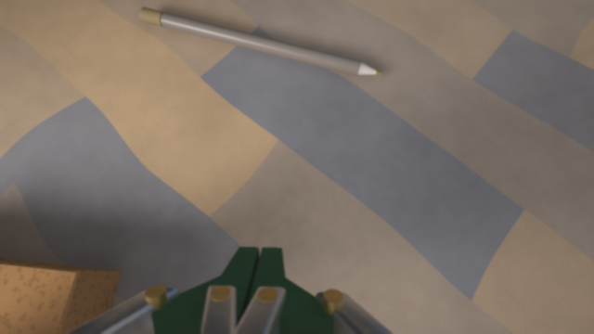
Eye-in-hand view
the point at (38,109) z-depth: 6.4 inches
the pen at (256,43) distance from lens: 6.7 inches
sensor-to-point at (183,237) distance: 5.5 inches
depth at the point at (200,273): 5.3 inches
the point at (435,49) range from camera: 7.0 inches
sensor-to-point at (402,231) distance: 5.6 inches
